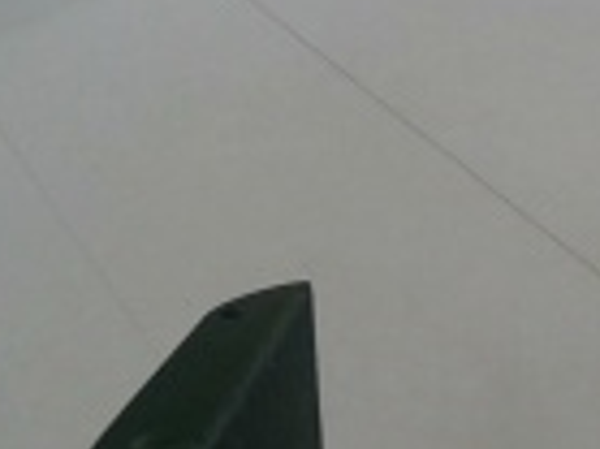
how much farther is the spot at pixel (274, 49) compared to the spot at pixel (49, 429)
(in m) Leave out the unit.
0.094
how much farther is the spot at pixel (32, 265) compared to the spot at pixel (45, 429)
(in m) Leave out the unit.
0.042
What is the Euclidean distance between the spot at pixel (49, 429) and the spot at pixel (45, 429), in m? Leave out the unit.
0.001
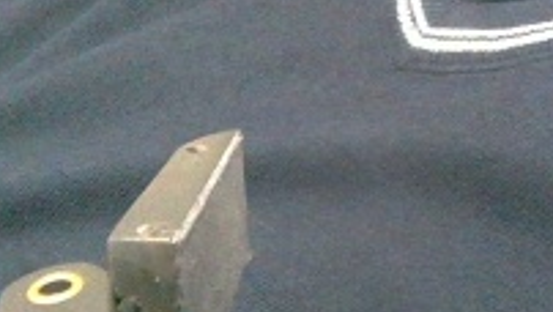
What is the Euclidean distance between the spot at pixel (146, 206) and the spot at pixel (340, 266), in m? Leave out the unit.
0.106
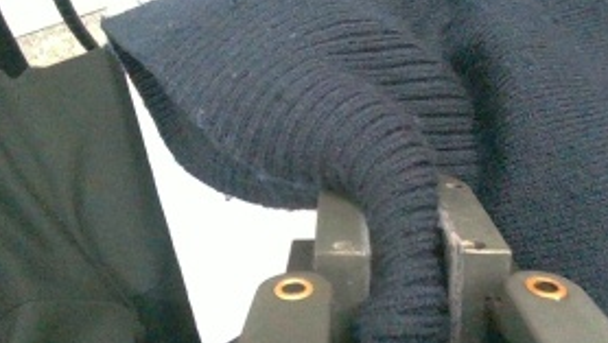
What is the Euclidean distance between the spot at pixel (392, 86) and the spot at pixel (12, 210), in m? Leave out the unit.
0.264
